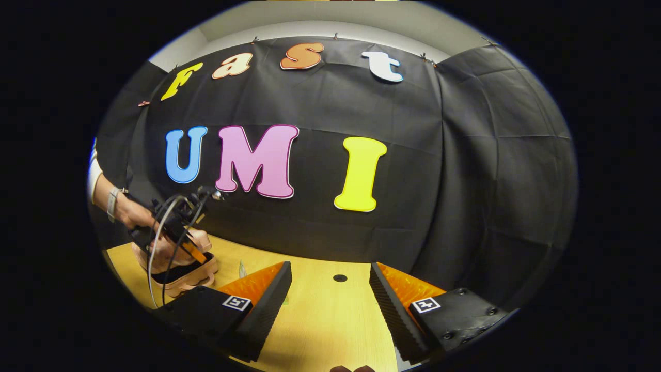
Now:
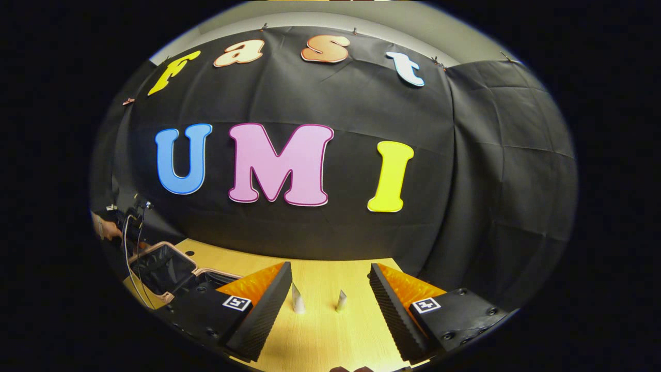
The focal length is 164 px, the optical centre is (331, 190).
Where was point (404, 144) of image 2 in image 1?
[375, 140]
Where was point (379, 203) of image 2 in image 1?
[348, 201]
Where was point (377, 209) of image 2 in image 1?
[345, 207]
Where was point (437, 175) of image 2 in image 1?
[420, 174]
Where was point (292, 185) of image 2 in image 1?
[262, 178]
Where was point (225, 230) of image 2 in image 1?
[213, 217]
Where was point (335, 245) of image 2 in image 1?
[304, 240]
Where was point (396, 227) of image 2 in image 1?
[371, 229]
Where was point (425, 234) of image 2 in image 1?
[408, 240]
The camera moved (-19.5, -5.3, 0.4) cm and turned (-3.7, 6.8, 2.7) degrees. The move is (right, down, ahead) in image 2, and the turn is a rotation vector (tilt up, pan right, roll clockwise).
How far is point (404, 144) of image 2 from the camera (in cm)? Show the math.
Match in image 1: (375, 140)
Lens distortion: too large to triangulate
Estimated depth ≈ 57.0 cm
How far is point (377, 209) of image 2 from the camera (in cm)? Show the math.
Match in image 1: (345, 207)
Lens distortion: small
Without the rotation = (345, 207) rotated by (3.7, -6.8, -2.7) degrees = (326, 196)
Shift in x = 326 − 377 = -51 px
Pixels from centre = 326 − 331 = -5 px
Depth = (focal length × move right − pixels from centre × move ahead) / shift = (164 × (-19.5) − (-5) × 0.4) / (-51) = (-3198 − (-2)) / (-51) = -3196 / (-51) = 62.7 cm
